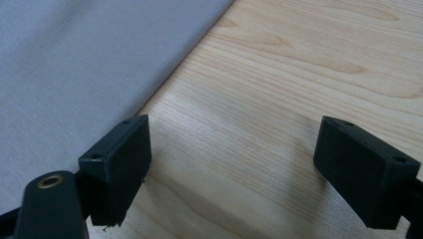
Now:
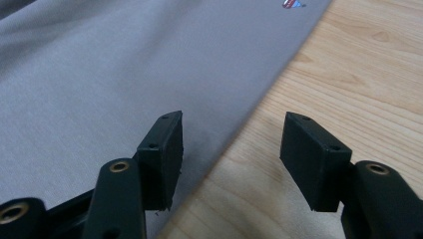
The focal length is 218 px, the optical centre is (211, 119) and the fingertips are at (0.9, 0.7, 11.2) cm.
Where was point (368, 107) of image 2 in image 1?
[288, 67]
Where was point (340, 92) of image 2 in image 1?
[262, 54]
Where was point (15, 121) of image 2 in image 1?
out of view
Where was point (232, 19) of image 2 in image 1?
out of view
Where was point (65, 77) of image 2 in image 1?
out of view
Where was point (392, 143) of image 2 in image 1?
[308, 103]
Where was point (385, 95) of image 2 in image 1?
[308, 54]
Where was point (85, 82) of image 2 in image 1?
out of view
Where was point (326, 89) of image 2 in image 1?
[247, 53]
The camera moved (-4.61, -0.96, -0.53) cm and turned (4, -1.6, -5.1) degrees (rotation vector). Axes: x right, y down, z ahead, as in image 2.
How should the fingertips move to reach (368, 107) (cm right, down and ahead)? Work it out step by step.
Match in image 1: (288, 67)
Lens distortion: small
With the camera's turn undone = (288, 67) rotated by (-4, 1.6, 5.1) degrees = (298, 90)
Shift in x = 298 - 368 = -70 px
Pixels from centre = 298 - 211 = 87 px
Depth = (focal length * move right - pixels from centre * move ahead) / shift = (218 * (-4.61) - 87 * (-0.53)) / (-70) = (-1004.98 - (-46.11)) / (-70) = -958.87 / (-70) = 13.7 cm
Right of the camera ≈ 10.1 cm
Down from the camera ≈ -0.8 cm
Offset = (right, down, depth) - fingertips = (10.1, -0.8, 13.7) - (0.9, 0.7, 11.2) = (9.2, -1.5, 2.5) cm
Between the fingers? no
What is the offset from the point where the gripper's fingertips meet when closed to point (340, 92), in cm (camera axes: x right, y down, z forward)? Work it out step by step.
Match in image 1: (262, 54)
Lens distortion: small
With the camera's turn undone = (262, 54) rotated by (-4, 1.6, 5.1) degrees = (272, 75)
Shift in x = 272 - 340 = -68 px
Pixels from centre = 272 - 211 = 61 px
Depth = (focal length * move right - pixels from centre * move ahead) / shift = (218 * (-4.61) - 61 * (-0.53)) / (-68) = (-1004.98 - (-32.33)) / (-68) = -972.65 / (-68) = 14.3 cm
Right of the camera = (x - centre x) * depth / focal length = (340 - 211) * 14.3 / 218 = 8.5 cm
Down from the camera = (y - centre y) * depth / focal length = (92 - 119) * 14.3 / 218 = -1.8 cm
Offset = (right, down, depth) - fingertips = (8.5, -1.8, 14.3) - (0.9, 0.7, 11.2) = (7.6, -2.5, 3.1) cm
Between the fingers? no
